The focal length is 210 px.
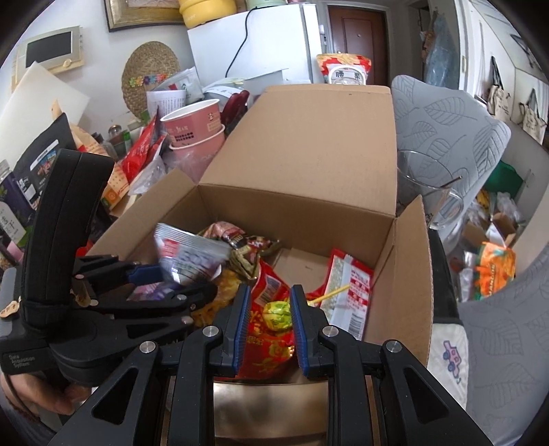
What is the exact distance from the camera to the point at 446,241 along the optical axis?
0.33 m

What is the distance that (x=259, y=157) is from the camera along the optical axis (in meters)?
0.24

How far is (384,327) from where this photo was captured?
0.11 metres

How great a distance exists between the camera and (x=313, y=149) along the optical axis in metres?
0.23

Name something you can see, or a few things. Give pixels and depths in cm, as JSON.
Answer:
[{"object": "lollipop", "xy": [276, 314], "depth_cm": 15.6}, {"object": "red packet", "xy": [271, 292], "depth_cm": 17.6}]

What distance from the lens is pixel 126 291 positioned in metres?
0.18

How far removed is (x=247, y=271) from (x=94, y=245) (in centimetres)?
16.2

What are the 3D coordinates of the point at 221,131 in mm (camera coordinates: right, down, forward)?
(-68, -142, 261)

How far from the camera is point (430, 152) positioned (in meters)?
0.34

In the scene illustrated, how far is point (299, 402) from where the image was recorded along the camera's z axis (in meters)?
0.11

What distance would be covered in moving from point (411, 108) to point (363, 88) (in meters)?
0.29

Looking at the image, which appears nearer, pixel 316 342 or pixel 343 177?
pixel 316 342

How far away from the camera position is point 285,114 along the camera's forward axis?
0.27 meters

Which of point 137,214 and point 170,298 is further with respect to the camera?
point 137,214

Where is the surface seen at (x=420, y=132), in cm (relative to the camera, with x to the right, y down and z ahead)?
(37.1, -25.2, 37.9)

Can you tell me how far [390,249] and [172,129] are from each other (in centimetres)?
28.6

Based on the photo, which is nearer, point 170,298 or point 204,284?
point 170,298

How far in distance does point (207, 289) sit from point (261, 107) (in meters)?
0.29
